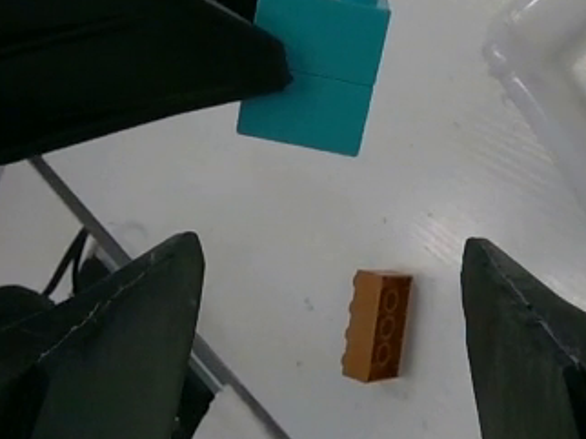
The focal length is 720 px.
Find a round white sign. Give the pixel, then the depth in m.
I can't tell, because I don't see any round white sign.

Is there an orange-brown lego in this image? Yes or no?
Yes

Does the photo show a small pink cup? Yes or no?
No

